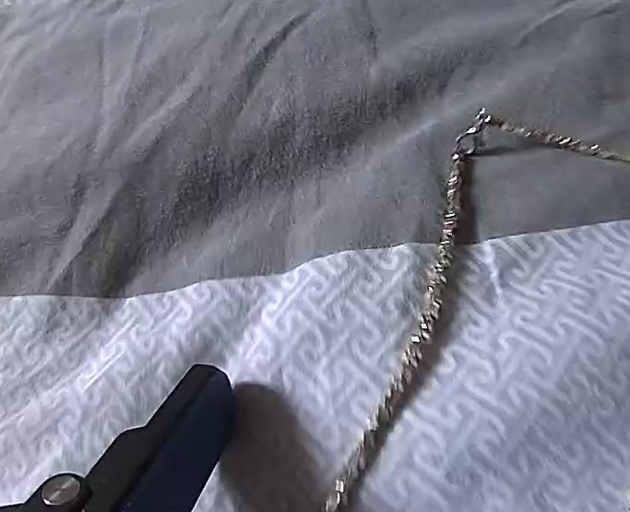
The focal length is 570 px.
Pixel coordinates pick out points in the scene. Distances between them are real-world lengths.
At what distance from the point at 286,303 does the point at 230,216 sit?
30mm

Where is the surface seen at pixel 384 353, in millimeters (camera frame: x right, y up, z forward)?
(14, -20, 115)

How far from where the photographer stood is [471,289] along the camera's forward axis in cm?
12.0

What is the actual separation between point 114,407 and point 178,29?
0.445 ft

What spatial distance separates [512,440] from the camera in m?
0.100

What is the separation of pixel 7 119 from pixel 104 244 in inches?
3.20

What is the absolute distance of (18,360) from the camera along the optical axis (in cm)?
12.9

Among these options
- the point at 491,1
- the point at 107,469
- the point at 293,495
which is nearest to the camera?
the point at 107,469

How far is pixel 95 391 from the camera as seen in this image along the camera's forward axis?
0.398ft

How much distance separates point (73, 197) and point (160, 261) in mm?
39

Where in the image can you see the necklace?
(536,414)

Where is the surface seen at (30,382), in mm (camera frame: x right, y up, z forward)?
(-71, -31, 125)

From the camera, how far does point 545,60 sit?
0.510ft

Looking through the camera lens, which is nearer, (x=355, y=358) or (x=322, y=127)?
(x=355, y=358)

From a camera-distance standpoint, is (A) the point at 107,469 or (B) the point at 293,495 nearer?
(A) the point at 107,469

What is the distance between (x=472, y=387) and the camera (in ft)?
0.352

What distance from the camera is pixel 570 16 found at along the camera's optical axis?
0.547ft

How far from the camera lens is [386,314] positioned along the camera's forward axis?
0.120 metres
